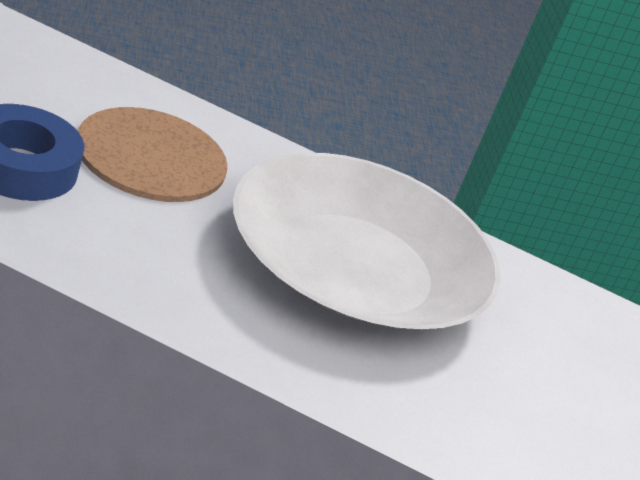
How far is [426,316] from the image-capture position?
0.720 meters

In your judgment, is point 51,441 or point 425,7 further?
point 425,7

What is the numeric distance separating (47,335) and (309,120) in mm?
2382

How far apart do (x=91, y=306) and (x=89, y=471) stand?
4.10 inches

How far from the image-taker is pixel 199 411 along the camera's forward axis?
66.8 centimetres

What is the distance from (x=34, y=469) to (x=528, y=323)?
0.283 meters

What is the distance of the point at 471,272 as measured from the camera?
757mm

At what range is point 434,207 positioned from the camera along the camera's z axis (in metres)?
0.794

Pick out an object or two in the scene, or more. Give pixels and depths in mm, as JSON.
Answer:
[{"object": "coaster", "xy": [152, 154], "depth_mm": 777}]

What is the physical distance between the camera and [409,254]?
775 mm

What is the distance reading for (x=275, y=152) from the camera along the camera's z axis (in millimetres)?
827

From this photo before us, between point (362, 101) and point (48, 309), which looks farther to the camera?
point (362, 101)

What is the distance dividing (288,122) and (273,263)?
2313 mm

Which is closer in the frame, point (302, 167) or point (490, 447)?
point (490, 447)

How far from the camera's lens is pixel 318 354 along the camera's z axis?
685 millimetres

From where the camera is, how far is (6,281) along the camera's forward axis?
67.2 cm

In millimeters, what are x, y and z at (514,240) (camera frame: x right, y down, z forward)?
(303, 1, 2114)

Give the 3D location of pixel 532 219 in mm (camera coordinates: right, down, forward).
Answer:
(327, -32, 2092)
